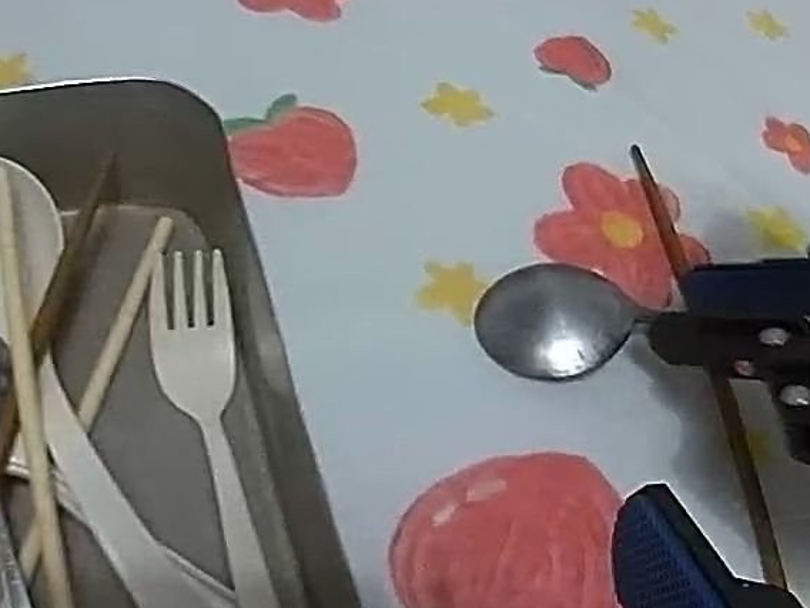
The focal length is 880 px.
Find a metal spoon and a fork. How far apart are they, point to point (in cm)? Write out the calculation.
Metal spoon: pixel (549, 317), depth ≈ 27.4 cm
Fork: pixel (193, 337), depth ≈ 25.5 cm
Gap across the image ≈ 11.2 cm
Depth gap = 27.4 − 25.5 = 1.9 cm
Distance = √(gap across the image² + depth gap²) = √(11.2² + 1.9²) = 11.4 cm
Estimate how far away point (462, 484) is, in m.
0.242
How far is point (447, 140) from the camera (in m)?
0.329
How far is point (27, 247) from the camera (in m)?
0.250
